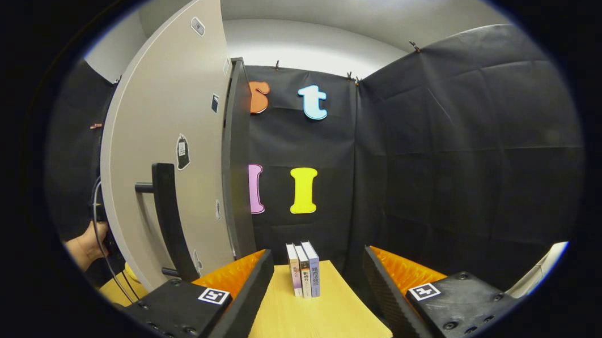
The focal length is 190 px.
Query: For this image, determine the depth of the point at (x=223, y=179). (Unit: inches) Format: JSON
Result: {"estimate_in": 16.0}
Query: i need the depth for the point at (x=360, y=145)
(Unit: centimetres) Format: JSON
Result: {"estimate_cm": 115.5}
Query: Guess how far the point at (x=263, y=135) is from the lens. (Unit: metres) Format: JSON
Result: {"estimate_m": 1.017}
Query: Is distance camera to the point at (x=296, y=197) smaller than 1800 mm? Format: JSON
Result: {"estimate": true}
